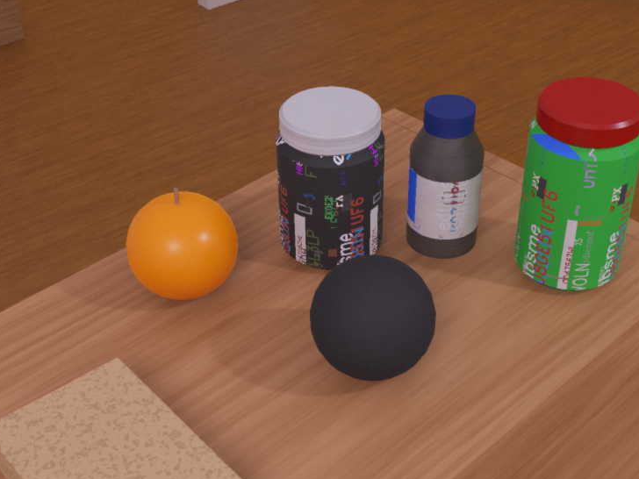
Question: Which has the larger depth value, the bottle located at [445, 179] or the ball located at [372, 318]?
Answer: the bottle

Question: So is the jar located at [578, 182] further from the camera than 100 centimetres, would you say?
Answer: no

Question: What depth does the camera see the spot at pixel [478, 292] at?
Answer: about 60.4 centimetres

Question: Estimate the distance between the camera and the spot at pixel [534, 214].
Answer: about 58.1 centimetres

